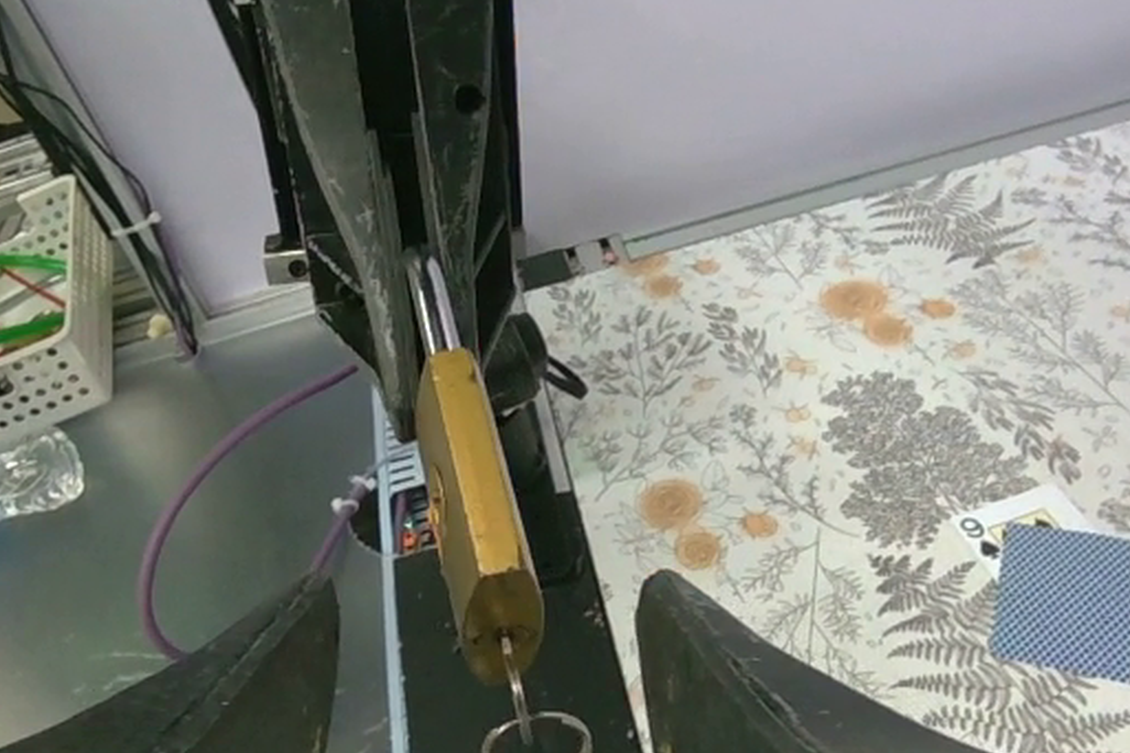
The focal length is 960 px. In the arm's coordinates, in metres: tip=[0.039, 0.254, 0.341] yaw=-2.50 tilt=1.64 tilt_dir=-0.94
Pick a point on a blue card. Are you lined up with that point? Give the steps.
Blue card: pixel (1069, 595)
Spot straight below the gripper: below the picture
Error right in the picture ≈ 0.213 m
Error up in the picture ≈ 0.202 m
Picture right, in the arm's axes = (cos(yaw), sin(yaw)) = (cos(-2.50), sin(-2.50)) = (-0.801, -0.598)
Picture up, in the arm's axes = (-sin(yaw), cos(yaw)) = (0.598, -0.801)
Move = error right × picture right + error up × picture up = 0.213 × (-0.801, -0.598) + 0.202 × (0.598, -0.801) = (-0.050, -0.289) m
Target = tip + move = (0.039, 0.254) + (-0.050, -0.289) = (-0.011, -0.035) m
Length of the move = √((-0.050)² + (-0.289)²) = 0.293 m
Lined up (within 0.02 m)? 0.293 ≥ 0.02, so no
